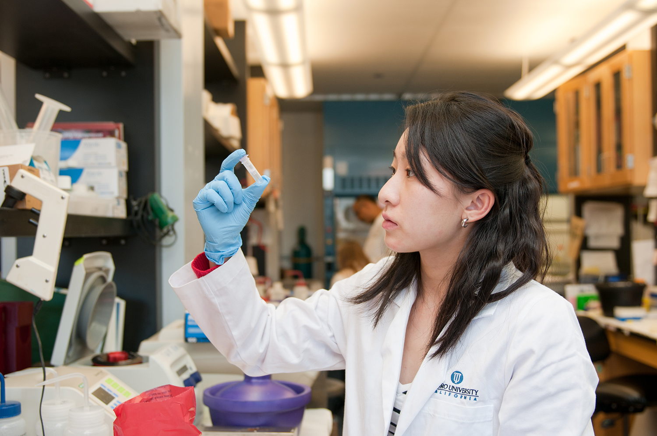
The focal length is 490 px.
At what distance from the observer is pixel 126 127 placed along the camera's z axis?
1.69m

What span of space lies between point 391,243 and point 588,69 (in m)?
4.48

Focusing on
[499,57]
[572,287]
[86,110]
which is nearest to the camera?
[86,110]

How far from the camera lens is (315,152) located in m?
6.41

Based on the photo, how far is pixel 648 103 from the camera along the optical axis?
122 inches

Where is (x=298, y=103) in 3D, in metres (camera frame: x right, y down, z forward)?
(-0.36, -1.38, 5.92)

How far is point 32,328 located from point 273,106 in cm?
315

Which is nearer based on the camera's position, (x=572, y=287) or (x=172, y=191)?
(x=172, y=191)

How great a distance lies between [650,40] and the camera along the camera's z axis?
10.3ft

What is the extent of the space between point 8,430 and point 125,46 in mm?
1134

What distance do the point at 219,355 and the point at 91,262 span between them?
1.60 feet

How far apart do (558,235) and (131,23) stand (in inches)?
190

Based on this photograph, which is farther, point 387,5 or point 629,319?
point 387,5

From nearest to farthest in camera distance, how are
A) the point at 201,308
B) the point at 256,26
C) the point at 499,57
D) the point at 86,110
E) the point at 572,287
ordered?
the point at 201,308, the point at 86,110, the point at 256,26, the point at 572,287, the point at 499,57

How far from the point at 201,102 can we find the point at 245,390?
123 cm

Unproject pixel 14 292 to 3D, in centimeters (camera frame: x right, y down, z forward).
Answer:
(-90, 22, 142)

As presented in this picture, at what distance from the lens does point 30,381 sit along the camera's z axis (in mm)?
1060

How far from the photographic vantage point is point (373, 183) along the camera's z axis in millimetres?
5398

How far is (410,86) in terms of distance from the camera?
5344mm

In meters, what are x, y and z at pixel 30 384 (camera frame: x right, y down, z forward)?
(-0.63, 0.35, 1.04)

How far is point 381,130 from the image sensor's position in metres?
5.46

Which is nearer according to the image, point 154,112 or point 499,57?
point 154,112

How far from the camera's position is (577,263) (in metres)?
4.00
